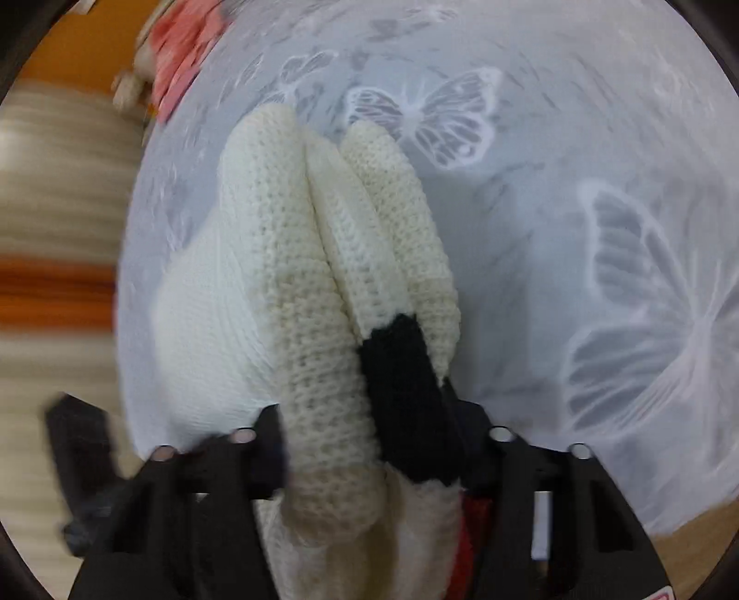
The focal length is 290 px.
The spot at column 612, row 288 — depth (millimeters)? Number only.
89
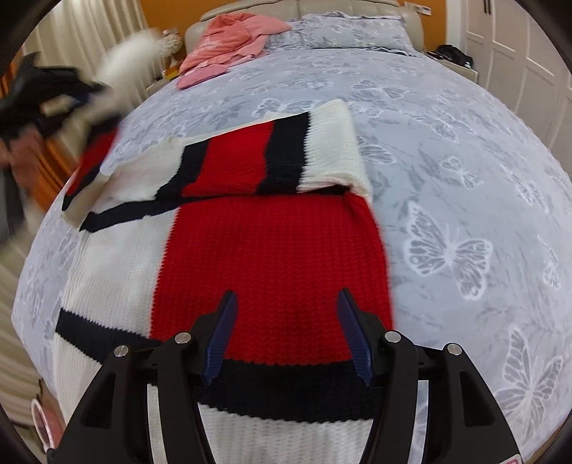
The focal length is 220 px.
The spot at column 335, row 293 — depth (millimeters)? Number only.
164
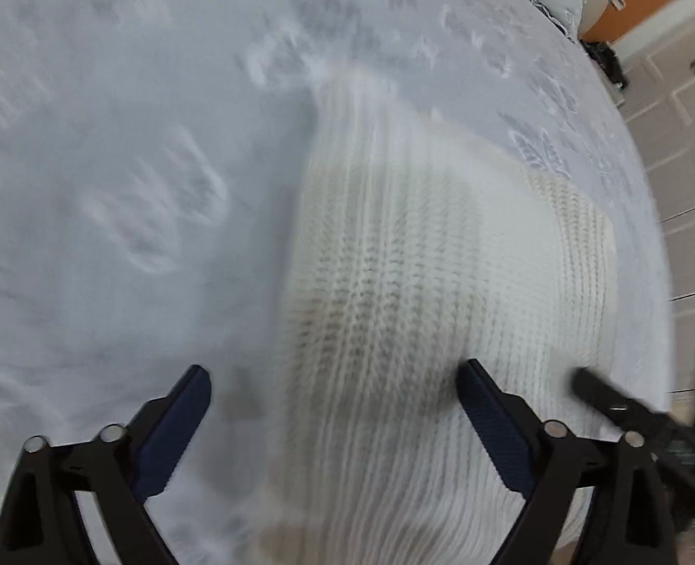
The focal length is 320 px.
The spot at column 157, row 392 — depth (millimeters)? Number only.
126
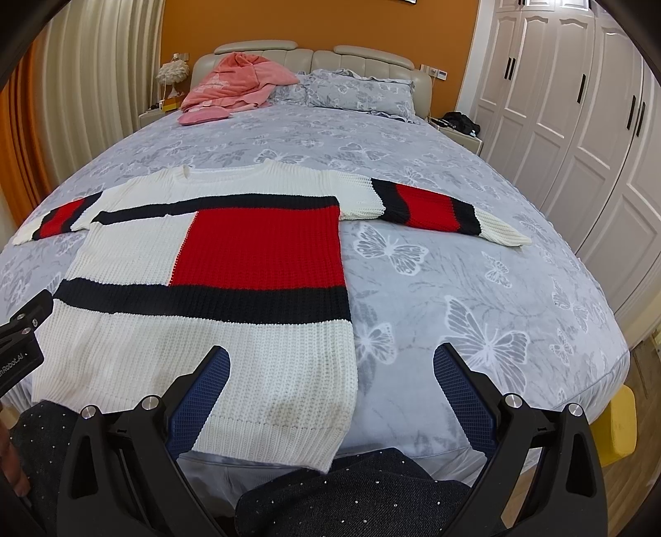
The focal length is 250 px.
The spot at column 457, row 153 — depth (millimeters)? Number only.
932
